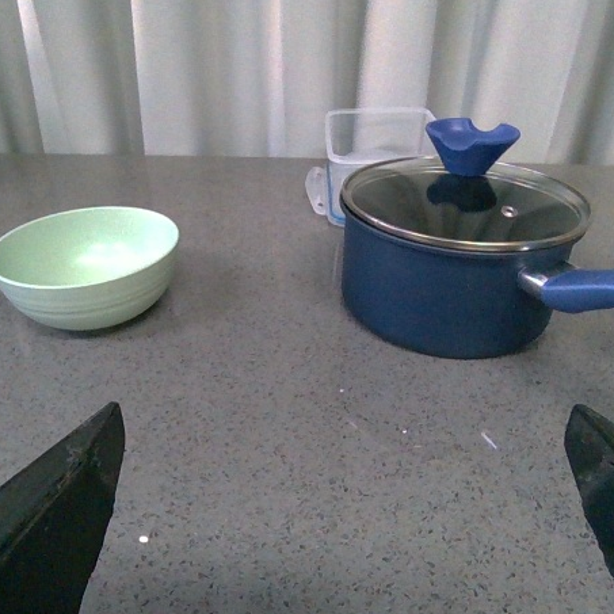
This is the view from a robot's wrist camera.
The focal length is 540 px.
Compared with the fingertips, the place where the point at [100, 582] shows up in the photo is lower.
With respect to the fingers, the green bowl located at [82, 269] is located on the left.
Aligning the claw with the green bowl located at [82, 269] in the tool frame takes 18.3 cm left and 13.7 cm down.
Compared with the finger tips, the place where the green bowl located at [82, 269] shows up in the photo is higher.
